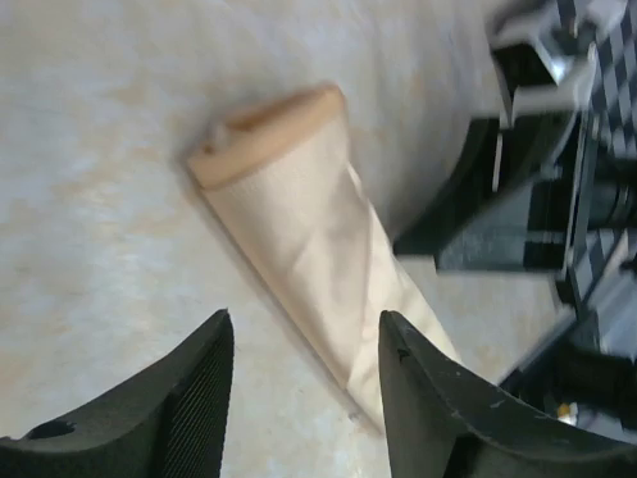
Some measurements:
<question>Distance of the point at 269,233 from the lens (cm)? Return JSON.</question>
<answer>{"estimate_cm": 27.3}</answer>
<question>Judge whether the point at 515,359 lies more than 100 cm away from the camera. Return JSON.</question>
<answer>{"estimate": false}</answer>
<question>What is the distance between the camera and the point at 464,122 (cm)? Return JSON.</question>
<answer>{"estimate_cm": 43.6}</answer>
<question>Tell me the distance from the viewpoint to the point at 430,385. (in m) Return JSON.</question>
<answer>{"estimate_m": 0.093}</answer>
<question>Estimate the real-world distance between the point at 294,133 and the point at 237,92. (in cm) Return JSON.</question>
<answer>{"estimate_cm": 4.7}</answer>
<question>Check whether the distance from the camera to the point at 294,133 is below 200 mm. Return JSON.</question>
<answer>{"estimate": false}</answer>
